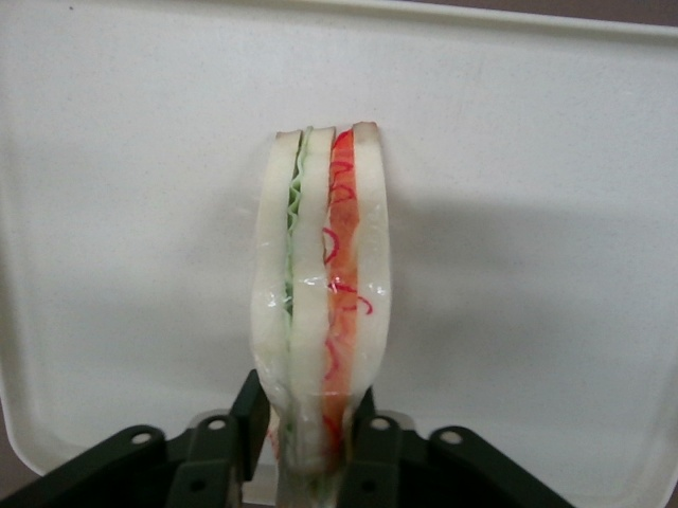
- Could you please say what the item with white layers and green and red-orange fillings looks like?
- It looks like a sandwich in clear wrapping.
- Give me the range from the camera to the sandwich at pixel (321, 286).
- 5.2 inches
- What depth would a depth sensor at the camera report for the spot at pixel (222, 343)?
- 8.8 inches
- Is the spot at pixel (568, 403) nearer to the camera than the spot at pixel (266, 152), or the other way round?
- the spot at pixel (266, 152)
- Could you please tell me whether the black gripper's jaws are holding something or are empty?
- The gripper's jaws are holding something between them.
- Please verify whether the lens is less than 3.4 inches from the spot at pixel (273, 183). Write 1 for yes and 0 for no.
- 0
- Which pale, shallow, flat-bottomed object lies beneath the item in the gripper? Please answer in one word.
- Tray
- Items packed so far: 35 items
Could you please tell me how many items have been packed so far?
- So far, 35 items have been packed.
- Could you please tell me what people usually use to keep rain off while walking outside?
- An umbrella
